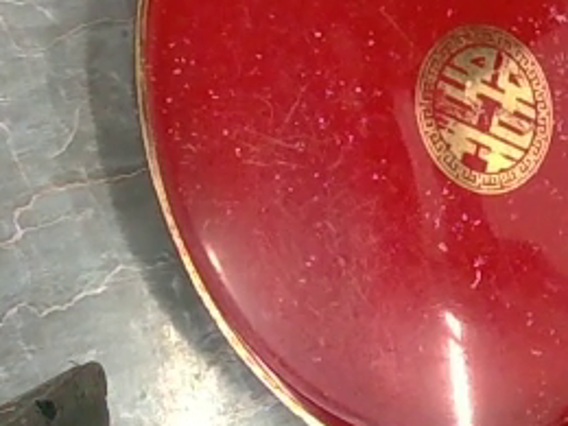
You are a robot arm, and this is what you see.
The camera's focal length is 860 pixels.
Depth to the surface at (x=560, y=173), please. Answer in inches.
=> Estimated at 14.5 in.
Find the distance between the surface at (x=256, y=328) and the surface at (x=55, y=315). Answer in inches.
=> Just about 2.7 in.
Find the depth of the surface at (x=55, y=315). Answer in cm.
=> Approximately 28.4 cm.
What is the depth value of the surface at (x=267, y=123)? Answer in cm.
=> It's 31.4 cm away.
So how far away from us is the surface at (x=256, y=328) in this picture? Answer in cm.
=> Depth: 30.6 cm.
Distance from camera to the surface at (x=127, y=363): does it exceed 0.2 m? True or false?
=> true
